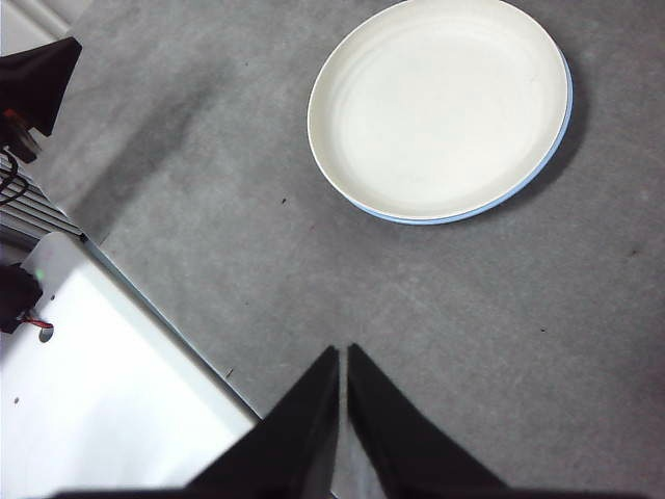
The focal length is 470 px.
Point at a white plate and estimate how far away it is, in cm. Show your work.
Position in the image: (442, 103)
Opposite edges: (308, 111), (569, 111)
Size in the image = 569 - 308 = 261 px
Real size ≈ 21.0 cm
Distance = focal length × real size / size in the image = 470 × 21.0 / 261 = 37.8 cm
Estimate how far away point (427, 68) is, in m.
0.412
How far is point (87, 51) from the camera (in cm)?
62.9
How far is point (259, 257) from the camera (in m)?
0.419
